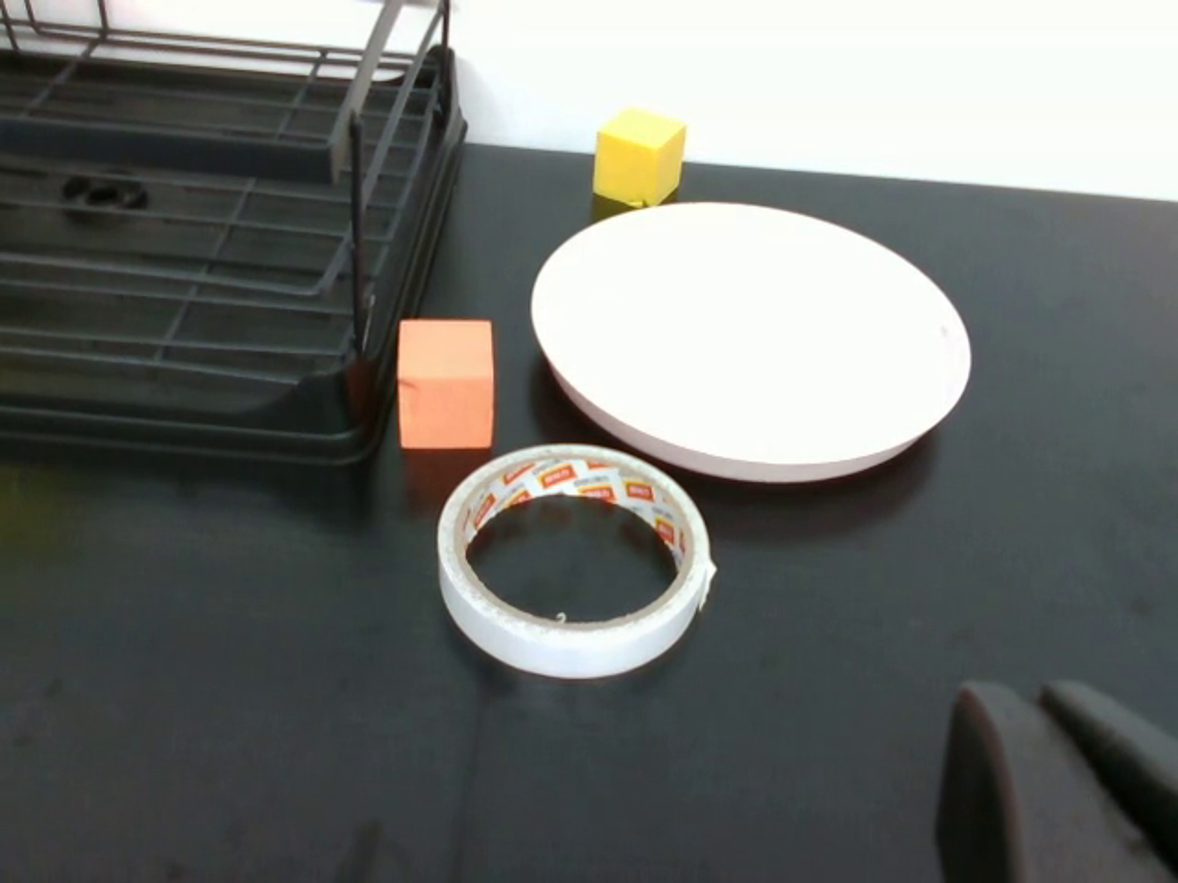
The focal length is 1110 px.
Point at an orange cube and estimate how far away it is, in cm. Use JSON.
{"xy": [446, 385], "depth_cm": 42.3}
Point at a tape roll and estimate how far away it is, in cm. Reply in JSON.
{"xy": [575, 582], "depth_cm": 39.9}
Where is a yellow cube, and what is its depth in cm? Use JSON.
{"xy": [639, 155], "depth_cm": 59.2}
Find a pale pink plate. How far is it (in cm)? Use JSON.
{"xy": [750, 335], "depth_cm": 52.2}
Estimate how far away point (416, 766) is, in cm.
33.6
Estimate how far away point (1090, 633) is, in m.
0.407
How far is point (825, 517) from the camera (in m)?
0.438
